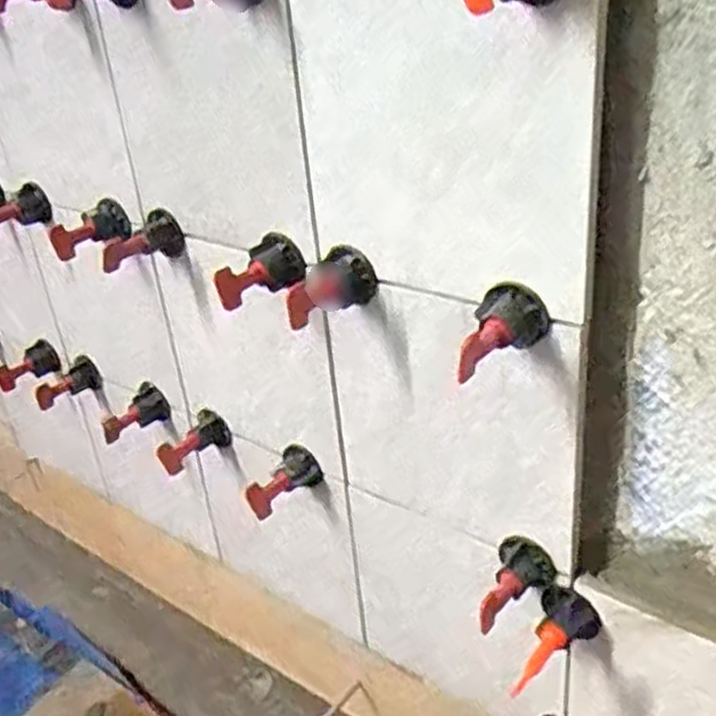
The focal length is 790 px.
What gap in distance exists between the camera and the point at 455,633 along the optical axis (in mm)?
515

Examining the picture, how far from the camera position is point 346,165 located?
1.265 feet

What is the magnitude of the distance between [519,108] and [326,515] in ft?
1.09

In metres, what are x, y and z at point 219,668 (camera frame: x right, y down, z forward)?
(-0.145, 0.323, 0.839)

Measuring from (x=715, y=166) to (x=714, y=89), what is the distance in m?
0.03

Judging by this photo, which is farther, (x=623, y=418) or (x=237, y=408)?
(x=237, y=408)

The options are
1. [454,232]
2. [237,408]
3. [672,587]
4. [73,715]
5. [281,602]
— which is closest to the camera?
[454,232]

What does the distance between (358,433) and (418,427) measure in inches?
1.88

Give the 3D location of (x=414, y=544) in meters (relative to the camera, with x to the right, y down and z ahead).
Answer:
(0.035, 0.115, 0.499)

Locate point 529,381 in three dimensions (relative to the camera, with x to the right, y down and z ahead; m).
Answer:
(0.082, 0.011, 0.382)

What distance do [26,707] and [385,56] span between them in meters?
0.97

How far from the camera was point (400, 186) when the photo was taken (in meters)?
0.38

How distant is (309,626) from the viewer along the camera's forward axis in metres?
0.63

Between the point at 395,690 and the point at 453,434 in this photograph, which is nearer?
the point at 453,434

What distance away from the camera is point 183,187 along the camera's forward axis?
47.8 centimetres

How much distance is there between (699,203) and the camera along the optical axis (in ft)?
1.03

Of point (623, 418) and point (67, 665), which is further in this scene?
point (67, 665)

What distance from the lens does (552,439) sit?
39.1 centimetres

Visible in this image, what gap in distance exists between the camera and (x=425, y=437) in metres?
0.45

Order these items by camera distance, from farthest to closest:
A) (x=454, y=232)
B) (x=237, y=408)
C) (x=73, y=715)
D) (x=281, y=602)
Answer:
1. (x=73, y=715)
2. (x=281, y=602)
3. (x=237, y=408)
4. (x=454, y=232)

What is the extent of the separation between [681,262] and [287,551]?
384mm

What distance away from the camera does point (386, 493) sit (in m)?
0.49

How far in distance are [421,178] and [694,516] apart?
206mm
